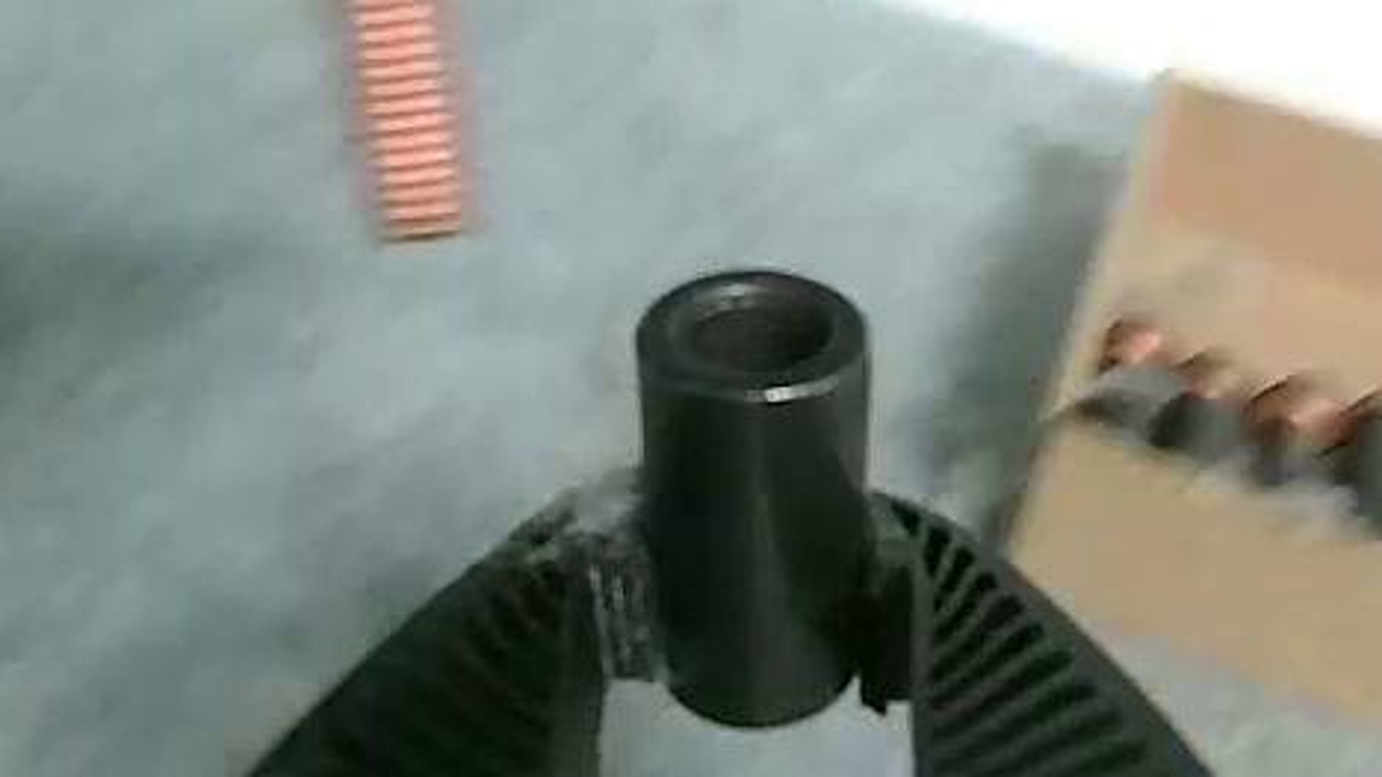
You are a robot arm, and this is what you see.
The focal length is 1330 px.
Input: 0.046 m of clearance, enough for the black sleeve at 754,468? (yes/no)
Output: Yes
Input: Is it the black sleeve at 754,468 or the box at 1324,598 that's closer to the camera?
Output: The black sleeve
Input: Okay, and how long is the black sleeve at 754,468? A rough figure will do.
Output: About 0.04 m
